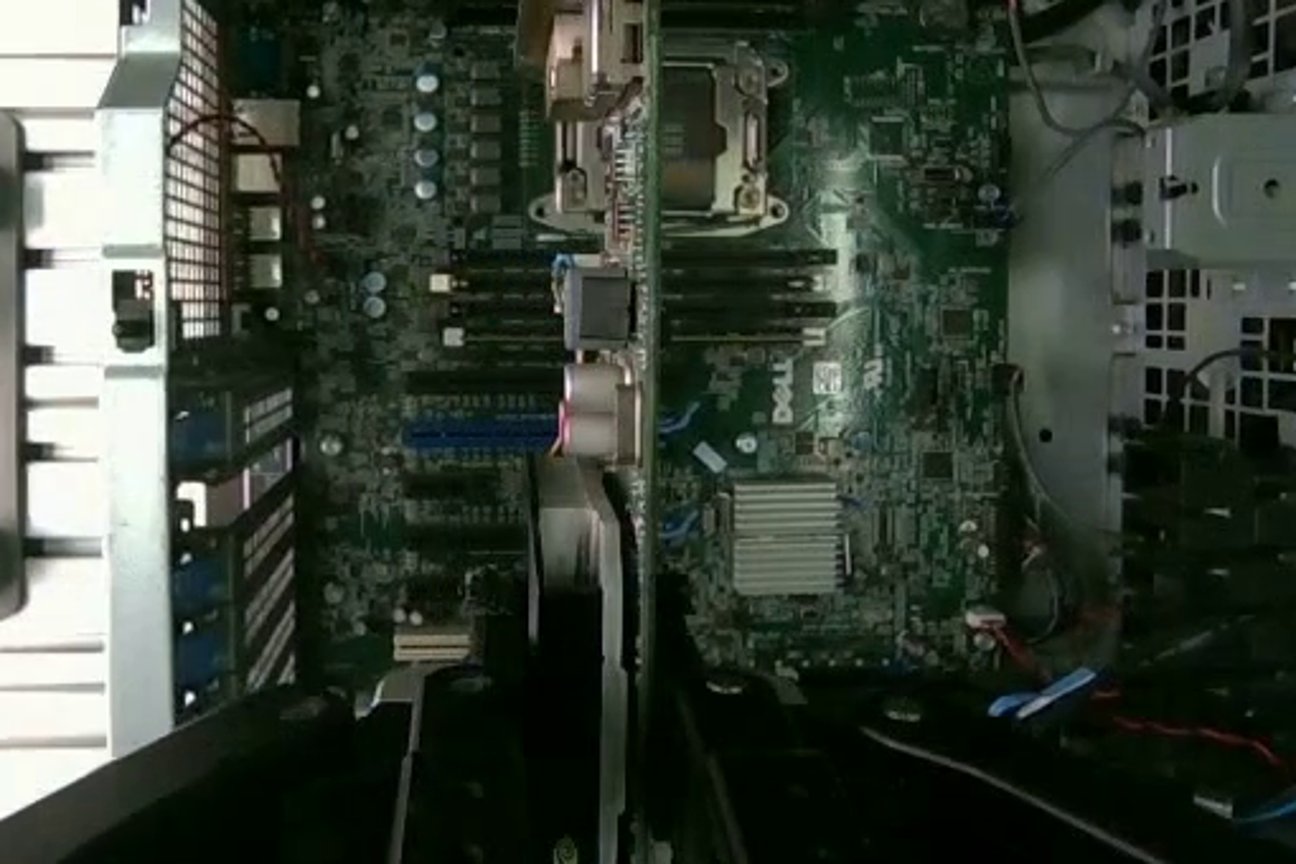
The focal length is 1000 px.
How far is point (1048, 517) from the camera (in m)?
0.406
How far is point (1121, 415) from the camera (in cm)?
42.1
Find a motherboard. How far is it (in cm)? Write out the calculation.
Position in the image: (814, 163)
Edge pixels: (261, 320), (1002, 303)
Size in pixels = sqrt((1002 - 261)**2 + (320 - 303)**2) = 741 px
True size ~ 29.5 cm
Depth = focal length * true size / size in pixels = 1000 * 29.5 / 741 = 39.8 cm
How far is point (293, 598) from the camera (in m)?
0.381
